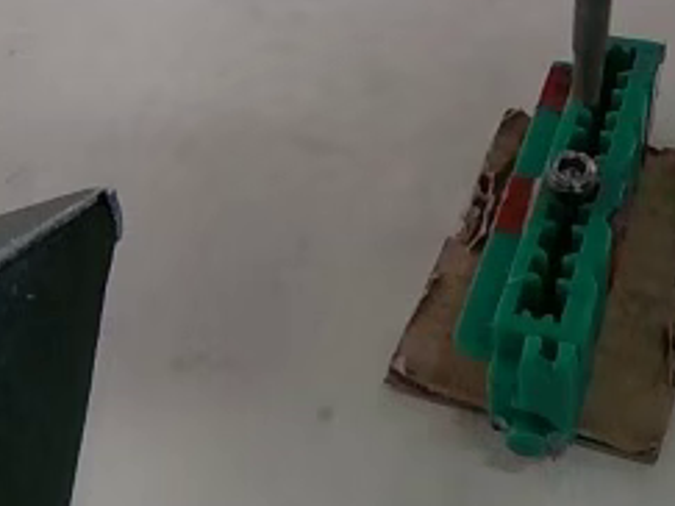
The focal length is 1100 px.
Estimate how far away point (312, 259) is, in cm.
12.2
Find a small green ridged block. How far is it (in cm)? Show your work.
Pixel: (531, 315)
Edges: (492, 225), (611, 253)
Apparent span = √((611 - 492)² + (253 - 225)²) = 122 px
True span ≈ 1.2 cm
Distance from the camera = focal length × true span / apparent span = 1100 × 1.2 / 122 = 10.8 cm
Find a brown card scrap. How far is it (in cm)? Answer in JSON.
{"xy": [656, 293], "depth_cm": 11.2}
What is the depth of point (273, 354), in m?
0.114
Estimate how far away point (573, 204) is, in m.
0.107
